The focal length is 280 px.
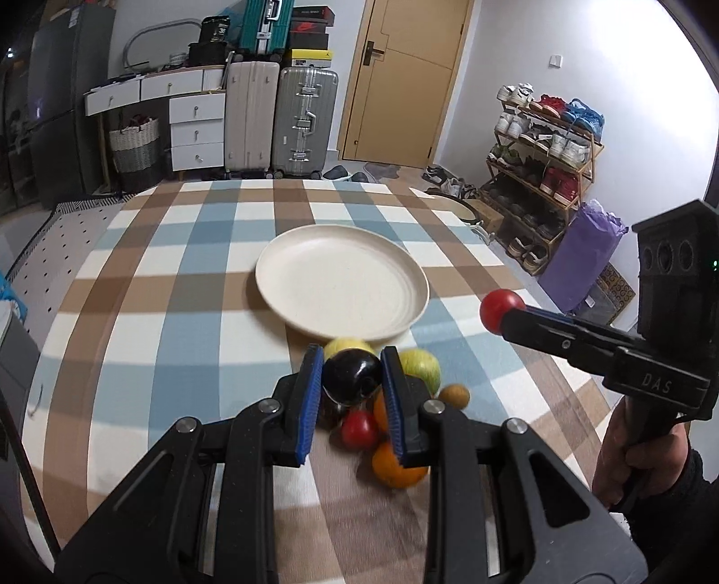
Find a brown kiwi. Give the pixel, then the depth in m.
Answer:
[454,395], 0.214 m

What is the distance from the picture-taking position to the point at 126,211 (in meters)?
0.378

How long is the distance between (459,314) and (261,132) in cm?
159.8

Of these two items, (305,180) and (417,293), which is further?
(305,180)

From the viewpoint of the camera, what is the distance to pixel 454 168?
2286mm

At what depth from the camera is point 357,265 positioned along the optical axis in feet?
1.193

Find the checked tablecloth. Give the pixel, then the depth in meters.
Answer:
(148, 324), 0.232 meters

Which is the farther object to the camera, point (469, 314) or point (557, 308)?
point (557, 308)

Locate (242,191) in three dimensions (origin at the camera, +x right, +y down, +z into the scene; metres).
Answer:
(-0.211, -0.177, 0.489)

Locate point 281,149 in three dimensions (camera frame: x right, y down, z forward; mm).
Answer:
(-432, -820, 1543)

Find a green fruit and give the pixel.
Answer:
(422, 370)

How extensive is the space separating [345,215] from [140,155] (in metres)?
1.619

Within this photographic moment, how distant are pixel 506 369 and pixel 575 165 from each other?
4.440 feet

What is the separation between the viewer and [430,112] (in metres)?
2.119

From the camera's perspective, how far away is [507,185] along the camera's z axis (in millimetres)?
1551

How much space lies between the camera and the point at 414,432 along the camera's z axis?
74mm

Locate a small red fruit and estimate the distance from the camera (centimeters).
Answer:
(358, 428), 17.8 centimeters

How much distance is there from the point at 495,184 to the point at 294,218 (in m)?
1.683

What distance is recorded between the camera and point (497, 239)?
5.249 ft

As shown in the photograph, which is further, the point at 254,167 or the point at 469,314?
the point at 254,167

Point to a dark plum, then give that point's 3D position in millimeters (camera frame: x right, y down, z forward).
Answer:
(352, 373), at (0, 39, 113)

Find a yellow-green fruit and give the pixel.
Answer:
(344, 344)

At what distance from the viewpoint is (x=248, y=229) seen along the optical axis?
0.393 meters
